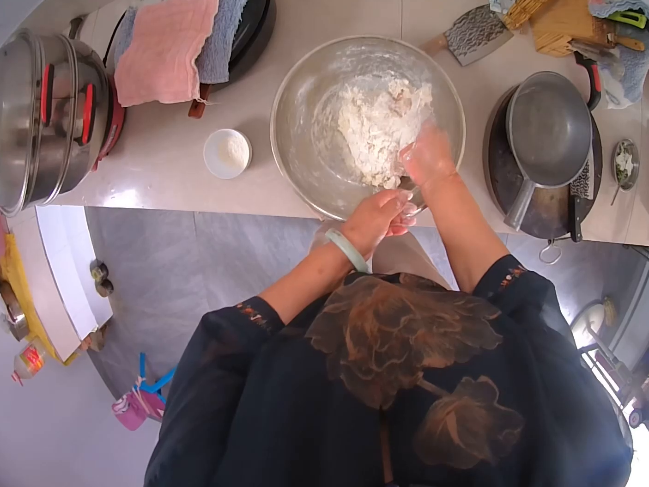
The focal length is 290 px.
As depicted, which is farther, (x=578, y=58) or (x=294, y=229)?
(x=294, y=229)

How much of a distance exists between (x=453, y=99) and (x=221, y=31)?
14.67 inches

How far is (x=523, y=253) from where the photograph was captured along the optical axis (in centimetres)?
115.6

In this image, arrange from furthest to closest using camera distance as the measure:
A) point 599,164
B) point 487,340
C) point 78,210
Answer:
point 78,210 > point 599,164 > point 487,340

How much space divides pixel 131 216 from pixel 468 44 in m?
1.598

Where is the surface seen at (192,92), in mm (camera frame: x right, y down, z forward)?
(-189, -211, 330)

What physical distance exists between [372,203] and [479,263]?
165 mm

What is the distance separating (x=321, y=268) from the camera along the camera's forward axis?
0.351 meters

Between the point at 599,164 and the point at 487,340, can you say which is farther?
the point at 599,164

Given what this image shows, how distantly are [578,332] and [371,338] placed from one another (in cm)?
203.1

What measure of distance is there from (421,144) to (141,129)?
1.854 feet

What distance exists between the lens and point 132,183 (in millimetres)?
554

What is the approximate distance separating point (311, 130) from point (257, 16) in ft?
0.751

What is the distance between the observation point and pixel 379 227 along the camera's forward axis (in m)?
0.361

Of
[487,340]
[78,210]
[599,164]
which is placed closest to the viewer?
[487,340]

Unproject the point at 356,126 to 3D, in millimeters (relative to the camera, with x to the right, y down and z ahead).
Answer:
(52, -189, 431)

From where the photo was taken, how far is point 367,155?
17.72 inches

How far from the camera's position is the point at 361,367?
20.3 centimetres

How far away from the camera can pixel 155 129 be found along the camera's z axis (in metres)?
0.493

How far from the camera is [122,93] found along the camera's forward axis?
1.063 ft

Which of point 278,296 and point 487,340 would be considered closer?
point 487,340

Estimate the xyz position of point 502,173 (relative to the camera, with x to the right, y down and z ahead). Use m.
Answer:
(0.327, -0.124, 0.436)

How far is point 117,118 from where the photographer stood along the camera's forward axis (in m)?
0.450
